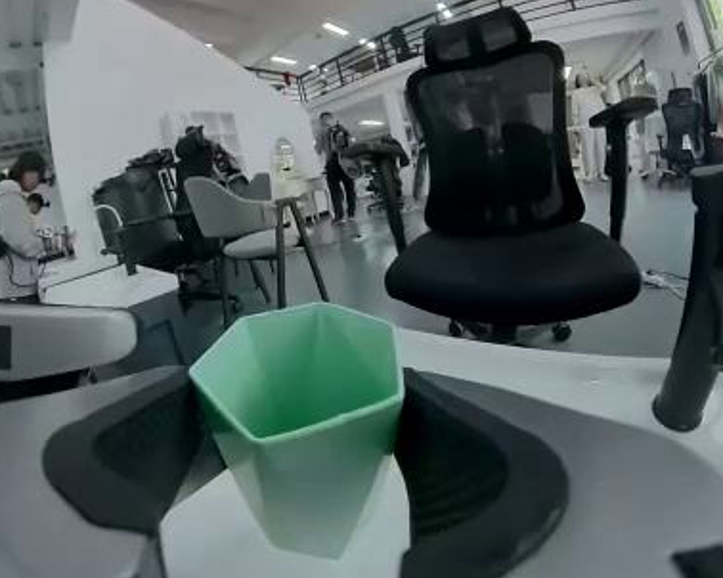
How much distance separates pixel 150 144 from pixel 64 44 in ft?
4.16

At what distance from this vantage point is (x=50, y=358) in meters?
0.07

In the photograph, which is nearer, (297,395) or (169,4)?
(297,395)

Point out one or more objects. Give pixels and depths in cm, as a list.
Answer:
- green cup (301, 452): 6.6 cm

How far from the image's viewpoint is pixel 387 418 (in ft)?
0.24

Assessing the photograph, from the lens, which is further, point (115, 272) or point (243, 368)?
point (115, 272)

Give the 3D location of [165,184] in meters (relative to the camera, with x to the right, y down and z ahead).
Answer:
(-1.422, -0.724, 1.695)

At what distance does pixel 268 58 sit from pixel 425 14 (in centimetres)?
388.9

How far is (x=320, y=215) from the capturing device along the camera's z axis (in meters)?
4.55

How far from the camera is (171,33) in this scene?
205.1 centimetres

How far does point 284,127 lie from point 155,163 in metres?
2.84

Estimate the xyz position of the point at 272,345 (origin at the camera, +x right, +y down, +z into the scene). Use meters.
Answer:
(-0.033, 0.022, 0.108)

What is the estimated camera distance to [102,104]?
1558mm

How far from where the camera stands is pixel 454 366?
29.5 cm

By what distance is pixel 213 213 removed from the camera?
1049mm

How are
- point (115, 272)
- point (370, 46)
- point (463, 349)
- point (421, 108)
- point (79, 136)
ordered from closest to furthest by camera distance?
point (463, 349)
point (421, 108)
point (115, 272)
point (79, 136)
point (370, 46)

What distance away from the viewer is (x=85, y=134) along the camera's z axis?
147.1 cm

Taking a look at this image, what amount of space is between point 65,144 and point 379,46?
19.816ft
